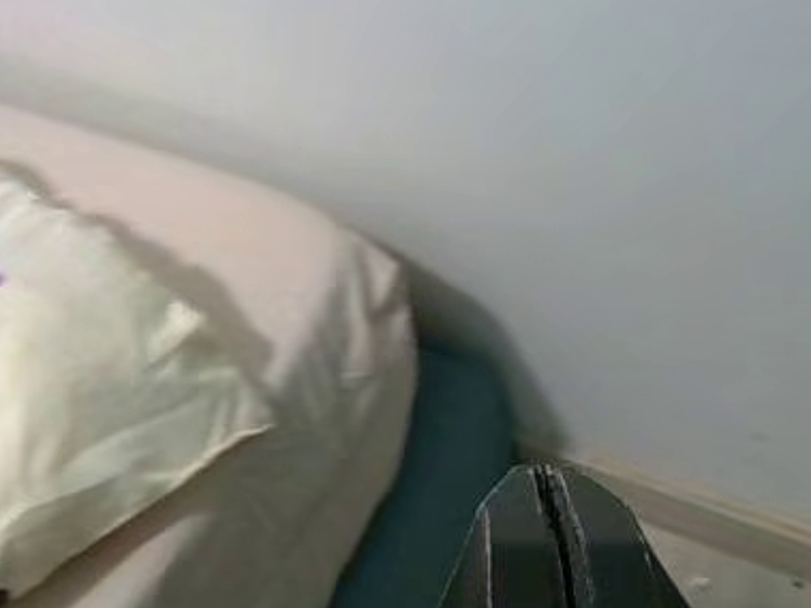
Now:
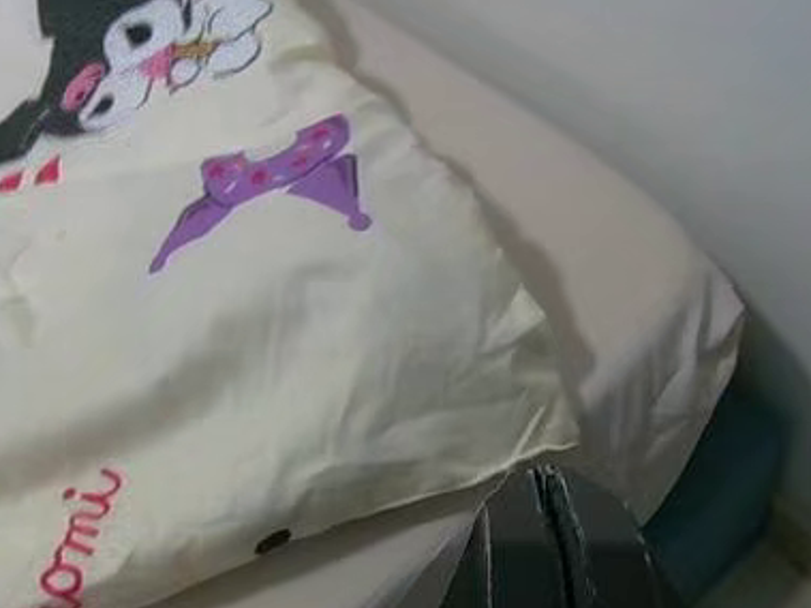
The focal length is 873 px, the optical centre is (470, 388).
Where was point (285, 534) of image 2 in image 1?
[3, 593]
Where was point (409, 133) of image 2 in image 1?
[30, 192]
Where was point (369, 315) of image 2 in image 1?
[21, 363]
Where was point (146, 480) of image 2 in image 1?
out of view
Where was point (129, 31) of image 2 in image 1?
out of view
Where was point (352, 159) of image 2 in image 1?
out of view
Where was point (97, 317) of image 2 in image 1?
out of view
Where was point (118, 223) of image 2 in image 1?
out of view
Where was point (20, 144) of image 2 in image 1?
out of view
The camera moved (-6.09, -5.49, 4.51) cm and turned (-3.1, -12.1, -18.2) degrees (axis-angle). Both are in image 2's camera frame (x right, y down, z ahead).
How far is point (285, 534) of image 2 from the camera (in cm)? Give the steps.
Same point in image 1: (3, 593)
Lens distortion: small
With the camera's turn undone = (3, 593) rotated by (3.1, 12.1, 18.2) degrees = (190, 415)
Shift in y = 415 - 534 = -119 px
Pixels from centre = 415 - 388 = 27 px
Depth = (focal length * move down - pixels from centre * move ahead) / shift = (873 * (-5.49) - 27 * 4.51) / (-119) = (-4792.77 - 121.77) / (-119) = -4914.54 / (-119) = 41.3 cm
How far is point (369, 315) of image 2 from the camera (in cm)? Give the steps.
Same point in image 1: (21, 363)
Lens distortion: small
With the camera's turn undone = (21, 363) rotated by (3.1, 12.1, 18.2) degrees = (264, 218)
Shift in x = 264 - 369 = -105 px
Pixels from centre = 264 - 470 = -206 px
Depth = (focal length * move right - pixels from centre * move ahead) / shift = (873 * (-6.09) - (-206) * 4.51) / (-105) = (-5316.57 - (-929.06)) / (-105) = -4387.51 / (-105) = 41.8 cm
